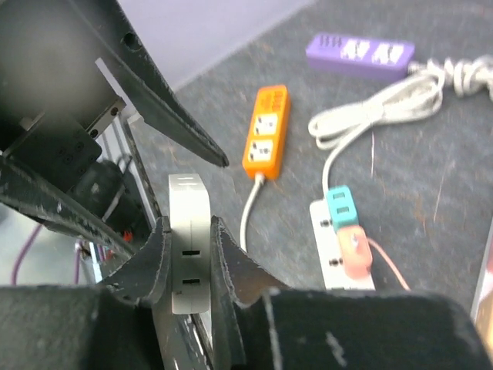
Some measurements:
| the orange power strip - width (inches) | 2 |
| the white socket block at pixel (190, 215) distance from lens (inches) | 5 |
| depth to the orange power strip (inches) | 20 |
